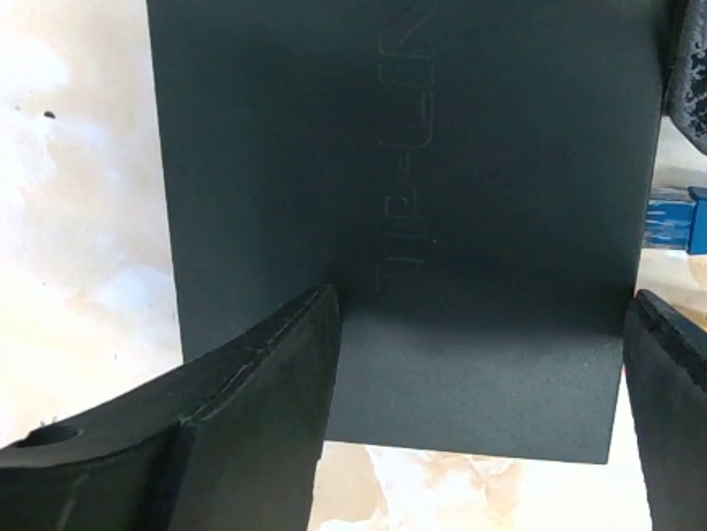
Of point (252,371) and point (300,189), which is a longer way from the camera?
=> point (300,189)
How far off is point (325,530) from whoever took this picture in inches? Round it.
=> 9
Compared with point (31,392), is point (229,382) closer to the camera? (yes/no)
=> yes
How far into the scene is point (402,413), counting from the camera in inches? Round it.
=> 6
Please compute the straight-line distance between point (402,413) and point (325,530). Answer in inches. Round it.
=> 3
